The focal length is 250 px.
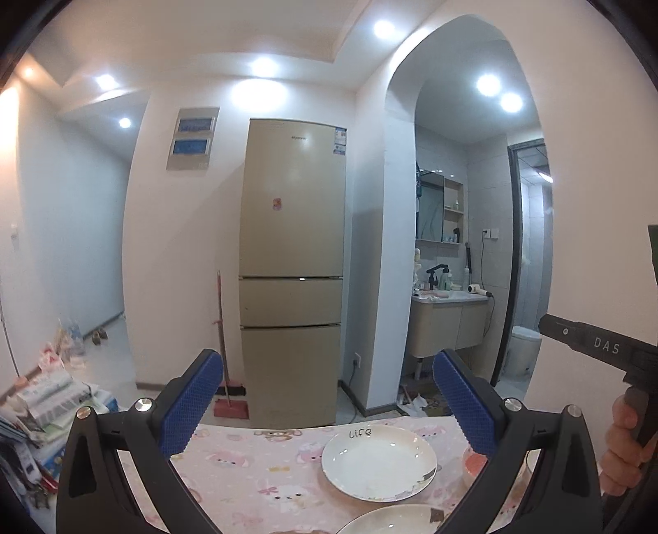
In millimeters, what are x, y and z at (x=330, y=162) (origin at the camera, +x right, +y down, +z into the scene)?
(11, -580, 1195)

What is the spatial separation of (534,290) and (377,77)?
10.065 feet

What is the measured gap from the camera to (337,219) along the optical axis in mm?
1238

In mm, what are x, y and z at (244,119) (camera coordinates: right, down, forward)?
(-596, -1112, 1459)

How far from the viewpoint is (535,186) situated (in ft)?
7.737

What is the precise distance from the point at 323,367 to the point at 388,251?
0.742 meters

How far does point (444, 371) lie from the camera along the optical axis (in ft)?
0.326

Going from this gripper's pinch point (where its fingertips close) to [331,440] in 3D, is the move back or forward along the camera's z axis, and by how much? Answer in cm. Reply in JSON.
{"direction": "forward", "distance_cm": 25.4}

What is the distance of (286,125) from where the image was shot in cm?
109.8

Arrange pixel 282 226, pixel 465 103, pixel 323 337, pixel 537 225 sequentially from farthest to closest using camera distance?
pixel 537 225 → pixel 465 103 → pixel 323 337 → pixel 282 226

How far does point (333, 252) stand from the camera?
124.6 centimetres

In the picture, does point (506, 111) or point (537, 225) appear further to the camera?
point (537, 225)

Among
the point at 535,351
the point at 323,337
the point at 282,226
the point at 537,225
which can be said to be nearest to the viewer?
the point at 282,226

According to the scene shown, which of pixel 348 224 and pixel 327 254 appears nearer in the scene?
pixel 327 254

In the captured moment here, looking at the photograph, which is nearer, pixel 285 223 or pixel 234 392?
pixel 285 223

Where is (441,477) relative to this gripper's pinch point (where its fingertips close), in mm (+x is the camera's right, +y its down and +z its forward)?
(194, 309, 167)

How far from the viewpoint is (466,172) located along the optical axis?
208.2 centimetres

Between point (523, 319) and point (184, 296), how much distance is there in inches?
147.96

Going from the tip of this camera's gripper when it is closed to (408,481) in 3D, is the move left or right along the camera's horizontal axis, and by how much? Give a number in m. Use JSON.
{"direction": "right", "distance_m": 0.132}

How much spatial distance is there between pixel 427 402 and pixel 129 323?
227.5cm

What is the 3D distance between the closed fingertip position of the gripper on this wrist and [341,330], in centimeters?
180.2

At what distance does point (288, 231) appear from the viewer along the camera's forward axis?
3.834ft

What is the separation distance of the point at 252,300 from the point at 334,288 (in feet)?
1.342

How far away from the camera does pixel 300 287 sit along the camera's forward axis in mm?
1213

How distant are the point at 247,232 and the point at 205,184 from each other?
682 millimetres

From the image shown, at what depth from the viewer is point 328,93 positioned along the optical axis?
5.248 ft

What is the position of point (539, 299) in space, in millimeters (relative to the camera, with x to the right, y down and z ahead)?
(2796, 296, 2474)
